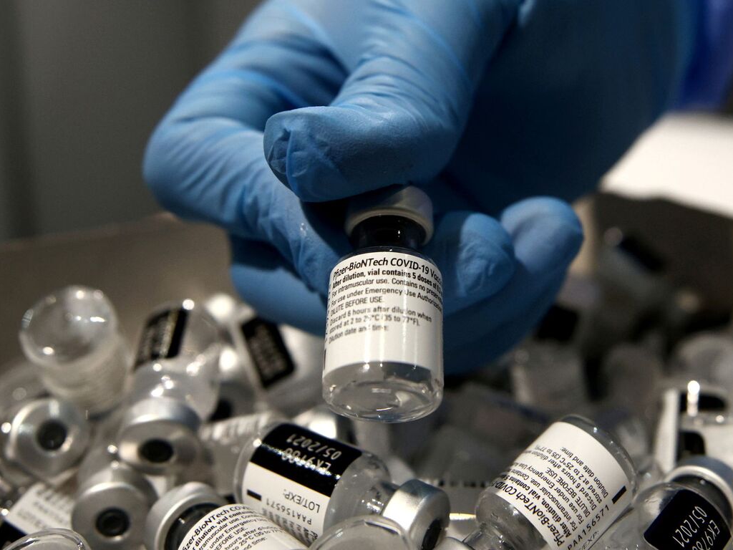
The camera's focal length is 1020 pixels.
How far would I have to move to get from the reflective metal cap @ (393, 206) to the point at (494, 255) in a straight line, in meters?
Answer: Looks like 0.019 m.
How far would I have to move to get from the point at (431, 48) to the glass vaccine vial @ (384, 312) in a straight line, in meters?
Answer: Looks like 0.059 m.
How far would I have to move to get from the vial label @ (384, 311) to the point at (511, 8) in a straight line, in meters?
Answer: Looks like 0.083 m.
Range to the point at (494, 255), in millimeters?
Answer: Estimated at 158 mm.
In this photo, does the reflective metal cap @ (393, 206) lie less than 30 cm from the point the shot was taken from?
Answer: yes
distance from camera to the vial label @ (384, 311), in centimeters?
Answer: Looks like 13.3 cm.
